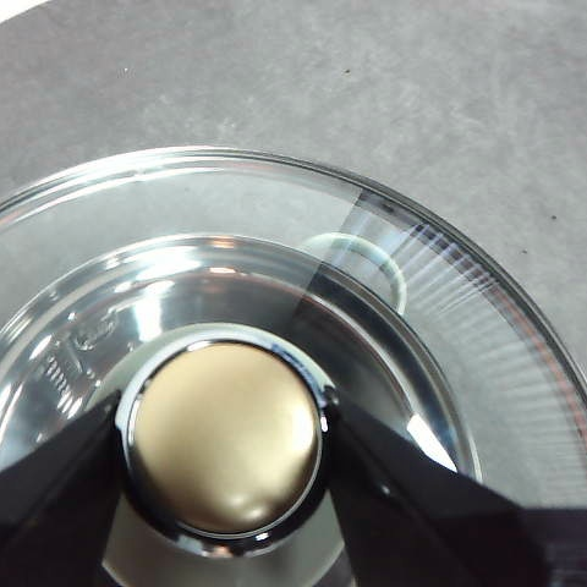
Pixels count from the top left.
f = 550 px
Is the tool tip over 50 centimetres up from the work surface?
no
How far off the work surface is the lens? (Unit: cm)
39.1 centimetres
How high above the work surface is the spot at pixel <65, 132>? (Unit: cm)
0.0 centimetres
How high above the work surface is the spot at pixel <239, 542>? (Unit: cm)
28.3 centimetres
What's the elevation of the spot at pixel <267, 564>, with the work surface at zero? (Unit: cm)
25.1 centimetres
